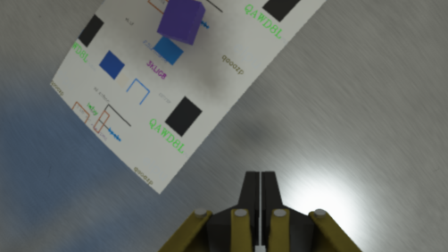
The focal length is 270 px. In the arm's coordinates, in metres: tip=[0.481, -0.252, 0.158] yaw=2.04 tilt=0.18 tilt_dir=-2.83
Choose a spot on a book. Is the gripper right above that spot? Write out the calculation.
Book: pixel (175, 79)
Spot straight below the gripper: (257, 150)
Error right in the picture ≈ -0.068 m
Error up in the picture ≈ 0.061 m
Picture right, in the arm's axes = (cos(yaw), sin(yaw)) = (cos(2.04), sin(2.04)) = (-0.452, 0.892)
Picture up, in the arm's axes = (-sin(yaw), cos(yaw)) = (-0.892, -0.452)
Move = error right · picture right + error up · picture up = -0.068 · (-0.452, 0.892) + 0.061 · (-0.892, -0.452) = (-0.024, -0.088) m
Goal = tip + move = (0.481, -0.252) + (-0.024, -0.088) = (0.457, -0.340) m
Length of the move = √((-0.024)² + (-0.088)²) = 0.091 m
Lined up (within 0.02 m)? 0.091 ≥ 0.02, so no
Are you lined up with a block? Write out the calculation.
Block: pixel (181, 19)
Spot straight below the gripper: (257, 150)
Error right in the picture ≈ -0.058 m
Error up in the picture ≈ 0.107 m
Picture right, in the arm's axes = (cos(yaw), sin(yaw)) = (cos(2.04), sin(2.04)) = (-0.452, 0.892)
Picture up, in the arm's axes = (-sin(yaw), cos(yaw)) = (-0.892, -0.452)
Move = error right · picture right + error up · picture up = -0.058 · (-0.452, 0.892) + 0.107 · (-0.892, -0.452) = (-0.069, -0.100) m
Goal = tip + move = (0.481, -0.252) + (-0.069, -0.100) = (0.412, -0.352) m
Length of the move = √((-0.069)² + (-0.100)²) = 0.121 m
Lined up (within 0.02 m)? 0.121 ≥ 0.02, so no
